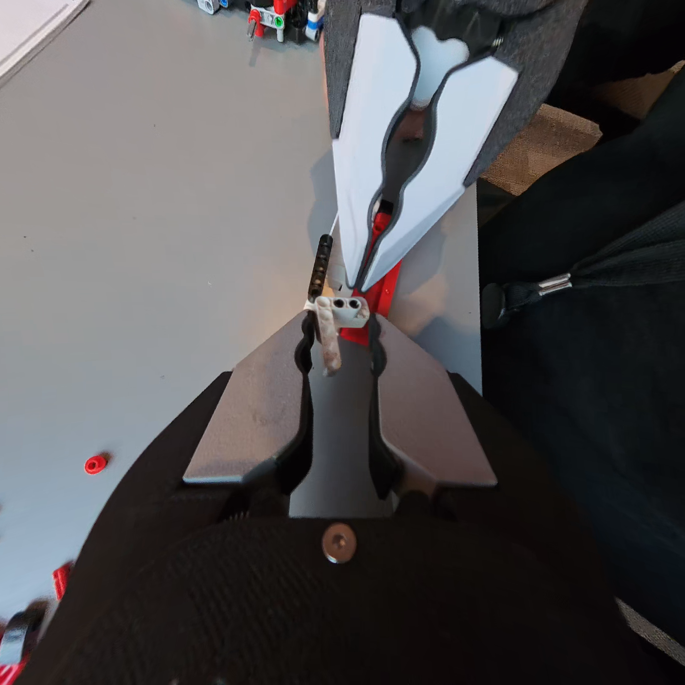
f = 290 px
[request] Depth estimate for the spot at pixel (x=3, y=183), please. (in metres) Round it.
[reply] Around 0.16 m.
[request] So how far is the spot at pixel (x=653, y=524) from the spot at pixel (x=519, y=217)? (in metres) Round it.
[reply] It's about 0.20 m.
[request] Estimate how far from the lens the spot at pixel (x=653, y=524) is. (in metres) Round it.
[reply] Approximately 0.14 m.
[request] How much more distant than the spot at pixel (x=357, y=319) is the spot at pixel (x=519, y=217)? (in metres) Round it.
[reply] Approximately 0.08 m.
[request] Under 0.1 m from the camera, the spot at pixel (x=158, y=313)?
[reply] nope
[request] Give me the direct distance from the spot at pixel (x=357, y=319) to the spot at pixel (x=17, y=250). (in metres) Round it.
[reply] Straight line: 0.18 m.
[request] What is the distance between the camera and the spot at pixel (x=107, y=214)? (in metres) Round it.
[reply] Around 0.17 m.
